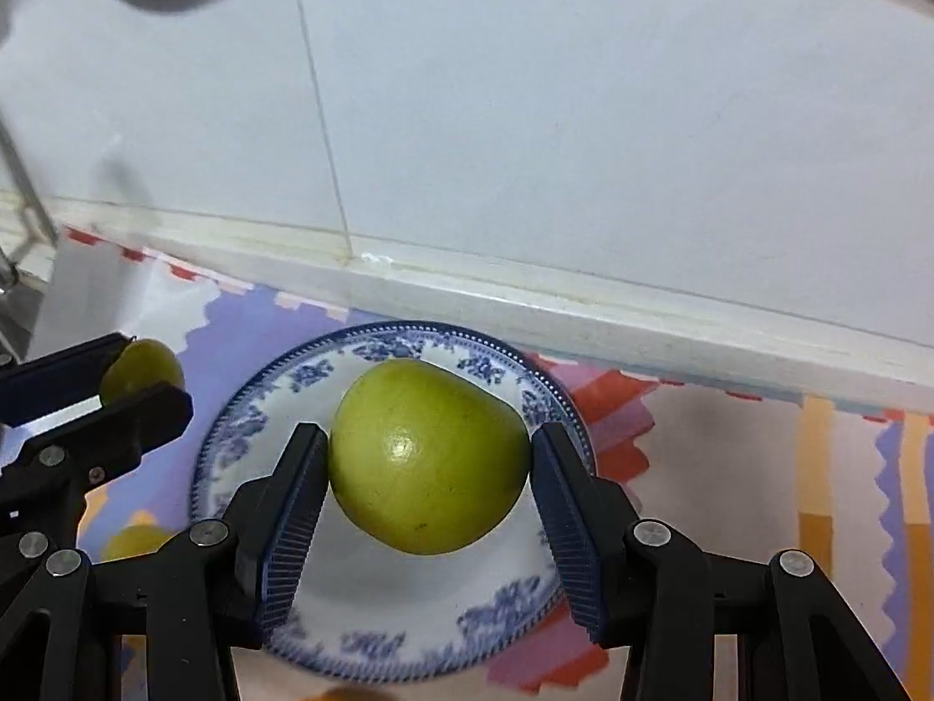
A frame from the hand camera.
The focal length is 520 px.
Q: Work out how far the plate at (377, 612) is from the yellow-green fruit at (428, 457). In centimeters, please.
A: roughly 15.3 cm
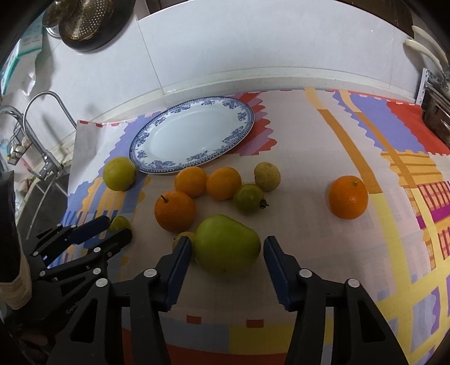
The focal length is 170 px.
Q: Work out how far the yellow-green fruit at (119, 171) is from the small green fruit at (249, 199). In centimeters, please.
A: roughly 16.9 cm
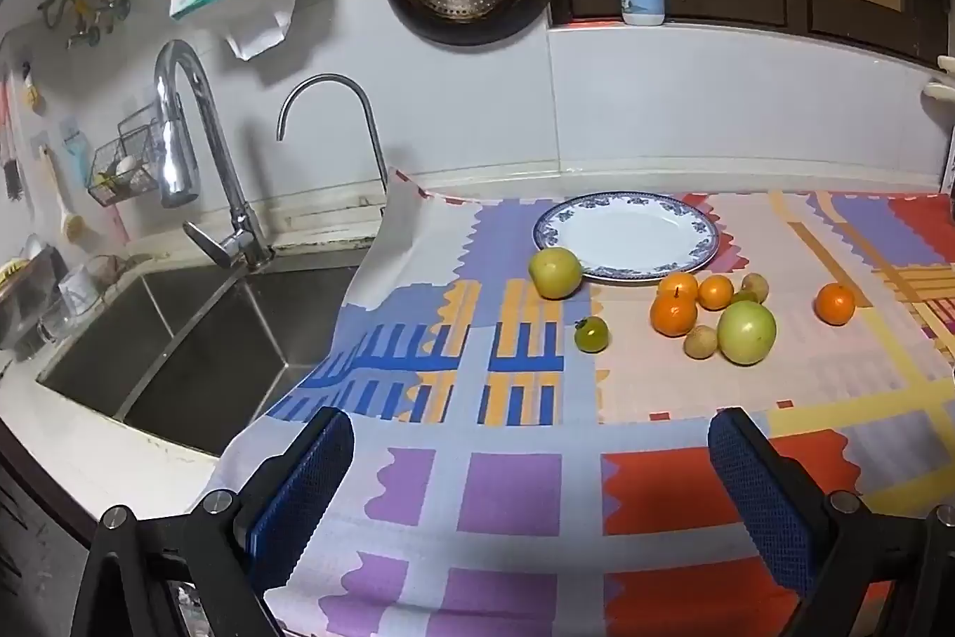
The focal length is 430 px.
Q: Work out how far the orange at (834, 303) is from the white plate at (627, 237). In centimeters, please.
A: roughly 25.3 cm
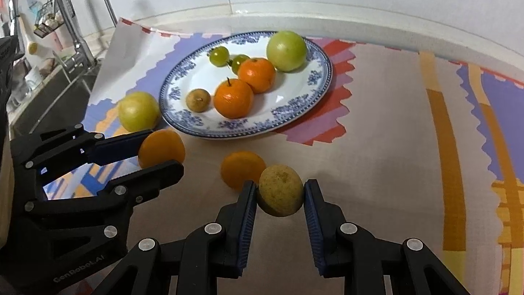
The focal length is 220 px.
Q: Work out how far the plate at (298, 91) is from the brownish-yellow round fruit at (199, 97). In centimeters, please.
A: roughly 10.5 cm
